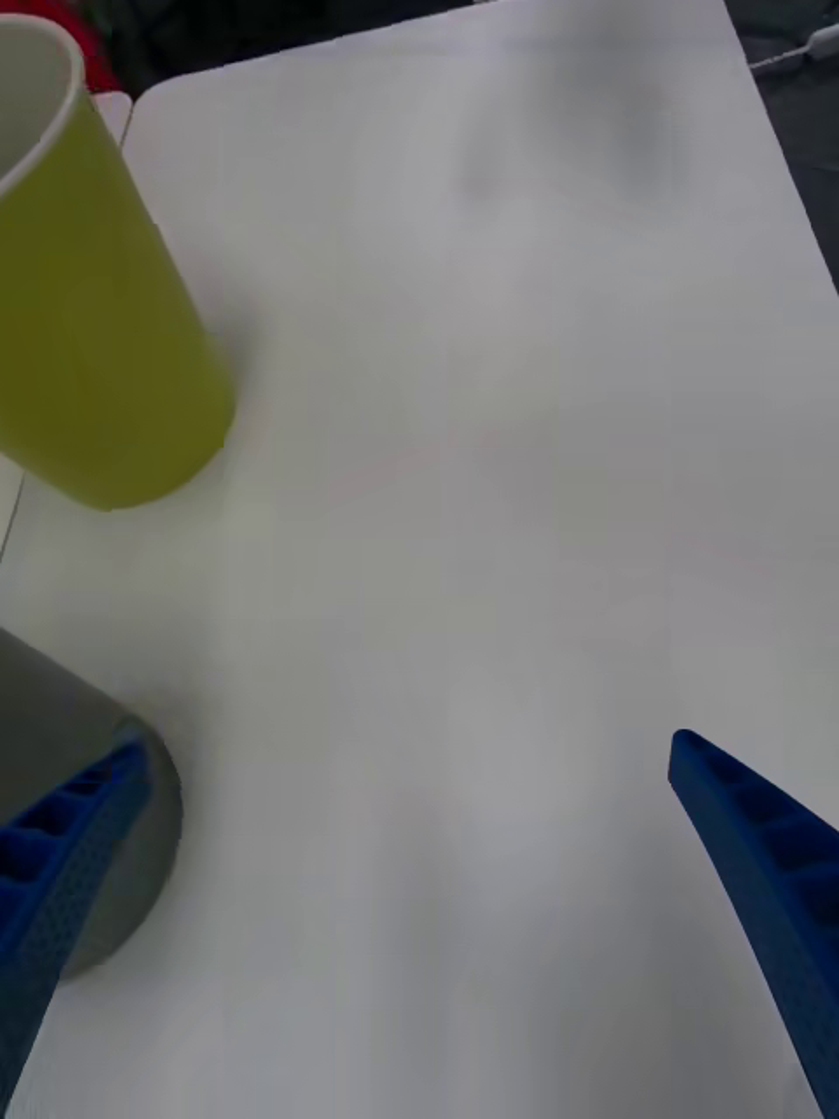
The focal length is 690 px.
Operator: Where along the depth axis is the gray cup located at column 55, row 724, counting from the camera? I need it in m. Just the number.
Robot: 0.294
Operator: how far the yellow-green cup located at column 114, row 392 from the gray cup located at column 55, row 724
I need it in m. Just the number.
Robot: 0.201
